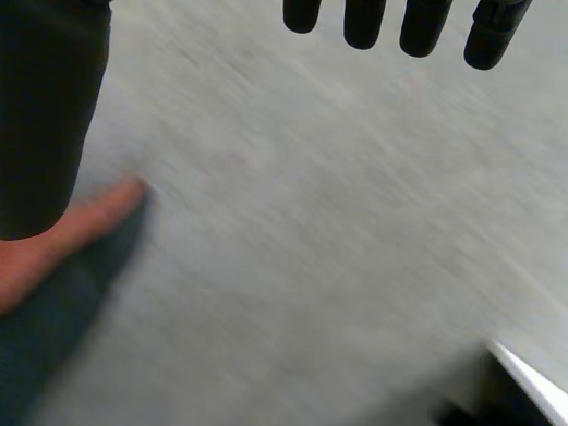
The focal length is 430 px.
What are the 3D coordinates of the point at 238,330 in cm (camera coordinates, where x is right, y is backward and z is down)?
(-9.4, -89.5, 24.2)

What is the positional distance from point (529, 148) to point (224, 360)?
75.1 centimetres

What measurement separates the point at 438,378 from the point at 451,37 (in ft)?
2.764

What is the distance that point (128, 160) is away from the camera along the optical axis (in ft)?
2.212

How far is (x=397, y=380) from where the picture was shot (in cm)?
108.3

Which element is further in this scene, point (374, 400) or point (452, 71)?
point (374, 400)

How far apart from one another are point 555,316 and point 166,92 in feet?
3.514

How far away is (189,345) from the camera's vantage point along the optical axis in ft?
2.914

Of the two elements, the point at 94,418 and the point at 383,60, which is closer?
the point at 383,60

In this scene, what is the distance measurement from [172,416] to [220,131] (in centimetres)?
68.0

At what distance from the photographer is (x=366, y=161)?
76.2cm

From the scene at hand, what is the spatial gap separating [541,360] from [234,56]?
44.53 inches

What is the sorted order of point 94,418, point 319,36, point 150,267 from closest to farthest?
1. point 319,36
2. point 150,267
3. point 94,418

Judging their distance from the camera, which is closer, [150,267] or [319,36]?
[319,36]

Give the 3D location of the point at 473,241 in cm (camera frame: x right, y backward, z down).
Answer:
(40.0, -90.6, 5.9)

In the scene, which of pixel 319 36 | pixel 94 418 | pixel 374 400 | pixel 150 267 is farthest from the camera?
pixel 374 400

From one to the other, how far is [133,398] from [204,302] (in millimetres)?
292

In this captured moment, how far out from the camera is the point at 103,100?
622mm

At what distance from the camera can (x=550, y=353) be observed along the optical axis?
45.71 inches

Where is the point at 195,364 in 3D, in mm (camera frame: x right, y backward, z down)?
(-187, -918, 320)

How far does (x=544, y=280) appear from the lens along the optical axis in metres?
1.011

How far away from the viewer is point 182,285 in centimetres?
81.3

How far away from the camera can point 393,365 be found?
3.449ft
